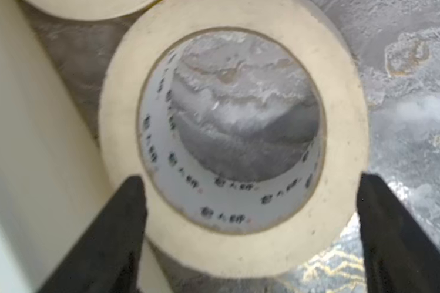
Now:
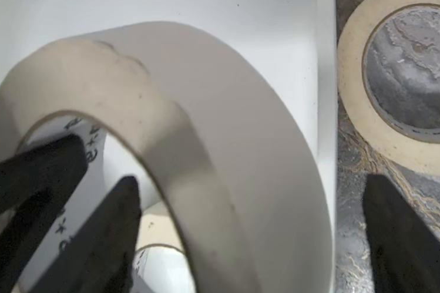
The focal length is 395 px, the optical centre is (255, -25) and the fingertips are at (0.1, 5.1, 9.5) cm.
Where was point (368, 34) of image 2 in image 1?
[137, 121]
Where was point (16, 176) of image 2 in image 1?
out of view
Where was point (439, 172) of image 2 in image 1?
[306, 259]
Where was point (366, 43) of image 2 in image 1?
[139, 136]
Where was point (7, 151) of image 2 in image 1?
out of view
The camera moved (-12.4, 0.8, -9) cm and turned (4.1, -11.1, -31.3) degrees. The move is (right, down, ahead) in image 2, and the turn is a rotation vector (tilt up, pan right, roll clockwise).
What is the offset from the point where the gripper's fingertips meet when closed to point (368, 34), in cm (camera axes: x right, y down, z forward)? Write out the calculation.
Match in image 1: (137, 121)
Lens distortion: small
Without the rotation = (137, 121) rotated by (-4.1, 11.1, 31.3) degrees = (148, 83)
Parallax in x = 148 − 368 = -220 px
Pixels from centre = 148 − 255 = -107 px
Depth = (focal length × move right − pixels from centre × move ahead) ÷ parallax = (395 × (-12.4) − (-107) × (-9)) ÷ (-220) = (-4898 − 963) ÷ (-220) = -5861 ÷ (-220) = 26.6 cm
Right of the camera ≈ 7.6 cm
Down from the camera ≈ 3.7 cm
From the fingertips = (right, down, depth) − fingertips = (7.6, 3.7, 26.6) − (0.1, 5.1, 9.5) = (7.5, -1.4, 17.1) cm
Between the fingers? no
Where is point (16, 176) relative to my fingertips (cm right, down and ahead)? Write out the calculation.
Match in image 1: out of view, so can't triangulate
Depth ≈ 11.2 cm
Right of the camera ≈ -6.8 cm
Down from the camera ≈ 5.3 cm
From the fingertips = (right, down, depth) − fingertips = (-6.8, 5.3, 11.2) − (0.1, 5.1, 9.5) = (-6.9, 0.2, 1.7) cm
Between the fingers? no
